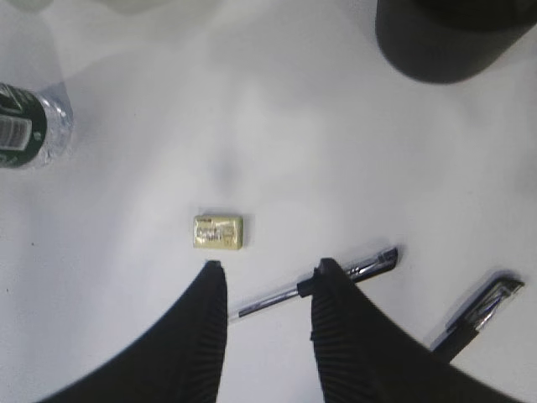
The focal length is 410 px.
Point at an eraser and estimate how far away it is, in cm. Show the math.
Pixel: (218, 232)
Endpoints: (193, 232), (243, 232)
Apparent size = 243 - 193 = 50 px
Physical size ~ 3.7 cm
Depth = focal length * physical size / apparent size = 410 * 3.7 / 50 = 30.3 cm
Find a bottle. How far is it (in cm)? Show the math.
Pixel: (26, 126)
Endpoints: (36, 93), (36, 166)
Apparent size = 166 - 93 = 73 px
Physical size ~ 4.9 cm
Depth = focal length * physical size / apparent size = 410 * 4.9 / 73 = 27.5 cm
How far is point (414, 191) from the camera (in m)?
0.267
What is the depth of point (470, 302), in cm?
25.7
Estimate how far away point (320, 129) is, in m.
0.280
